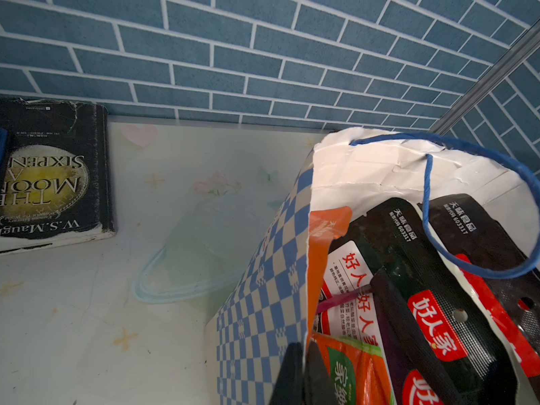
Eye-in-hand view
Q1. The gripper tips — how far from the dark book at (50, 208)? [millimeters] A rough figure will do.
A1. 372mm

